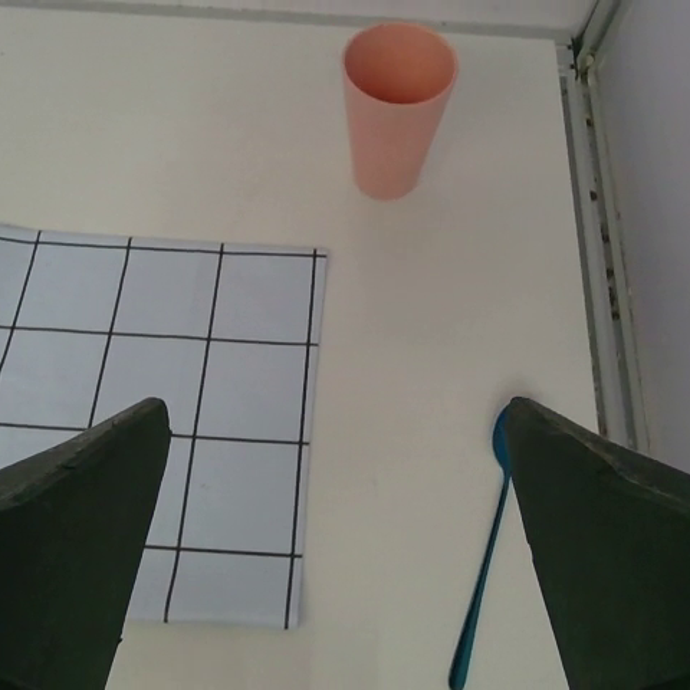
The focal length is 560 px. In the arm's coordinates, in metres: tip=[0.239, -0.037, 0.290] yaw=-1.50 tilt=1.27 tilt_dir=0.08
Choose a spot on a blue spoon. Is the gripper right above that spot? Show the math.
Blue spoon: pixel (467, 638)
Spot straight below the gripper: (342, 507)
Offset right in the image ≈ 0.087 m
Offset up in the image ≈ -0.088 m
Image right, in the arm's axes = (cos(yaw), sin(yaw)) = (cos(-1.50), sin(-1.50)) = (0.071, -0.997)
Image up, in the arm's axes = (-sin(yaw), cos(yaw)) = (0.997, 0.071)
Move = offset right × image right + offset up × image up = 0.087 × (0.071, -0.997) + (-0.088) × (0.997, 0.071) = (-0.082, -0.093) m
New position = tip + move = (0.239, -0.037) + (-0.082, -0.093) = (0.157, -0.130) m
Distance to move = √((-0.082)² + (-0.093)²) = 0.124 m
Lined up (within 0.02 m)? 0.124 ≥ 0.02, so no
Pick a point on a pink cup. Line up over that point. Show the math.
Pink cup: pixel (400, 65)
Spot straight below the gripper: (342, 507)
Offset right in the image ≈ 0.049 m
Offset up in the image ≈ 0.337 m
Image right, in the arm's axes = (cos(yaw), sin(yaw)) = (cos(-1.50), sin(-1.50)) = (0.071, -0.997)
Image up, in the arm's axes = (-sin(yaw), cos(yaw)) = (0.997, 0.071)
Move = offset right × image right + offset up × image up = 0.049 × (0.071, -0.997) + 0.337 × (0.997, 0.071) = (0.339, -0.025) m
New position = tip + move = (0.239, -0.037) + (0.339, -0.025) = (0.578, -0.062) m
Distance to move = √(0.339² + (-0.025)²) = 0.340 m
Lined up before the move (within 0.02 m)? 0.340 ≥ 0.02, so no
